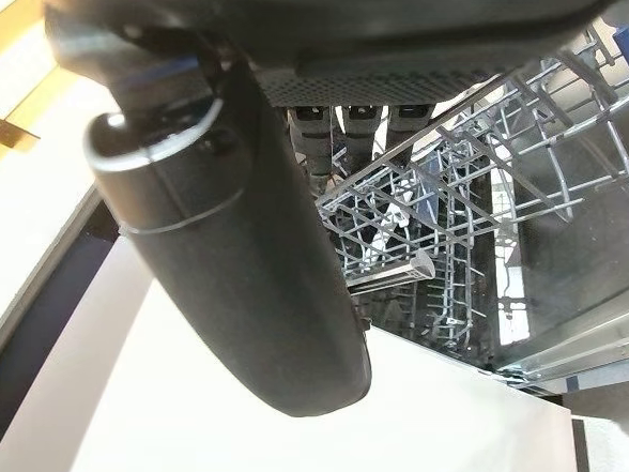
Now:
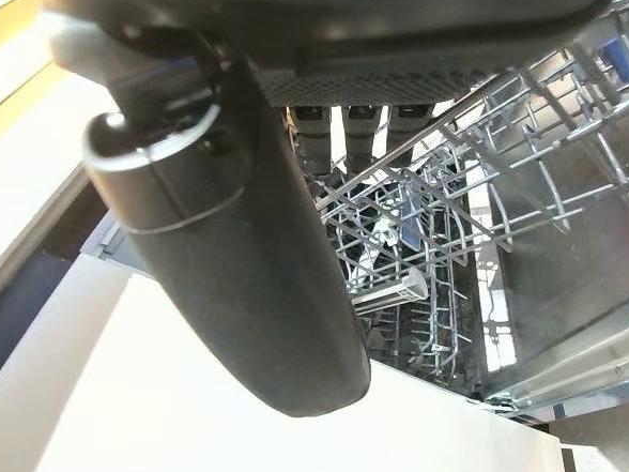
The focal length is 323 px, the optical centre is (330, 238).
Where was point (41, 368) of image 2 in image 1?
[90, 341]
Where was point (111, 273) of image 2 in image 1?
hidden
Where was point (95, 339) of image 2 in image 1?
[135, 315]
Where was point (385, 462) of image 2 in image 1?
[397, 427]
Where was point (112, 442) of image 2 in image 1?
[154, 403]
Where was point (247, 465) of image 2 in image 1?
[270, 425]
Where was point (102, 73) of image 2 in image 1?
on the gripper
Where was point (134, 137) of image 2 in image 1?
on the gripper
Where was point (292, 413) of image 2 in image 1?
on the gripper
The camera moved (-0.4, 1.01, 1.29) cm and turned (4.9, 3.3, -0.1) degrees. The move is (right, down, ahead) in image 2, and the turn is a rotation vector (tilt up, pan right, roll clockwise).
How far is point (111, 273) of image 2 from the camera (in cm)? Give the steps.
Match in image 1: hidden, so can't triangulate
Depth by eye ≈ 23.8 cm
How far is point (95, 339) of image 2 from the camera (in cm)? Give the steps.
Match in image 1: (135, 315)
Lens distortion: small
Without the rotation = (135, 315) rotated by (-4.9, -3.3, 0.1) degrees = (103, 348)
Parallax in y = 348 - 339 = 9 px, too small to triangulate
Depth by eye ≈ 21.6 cm
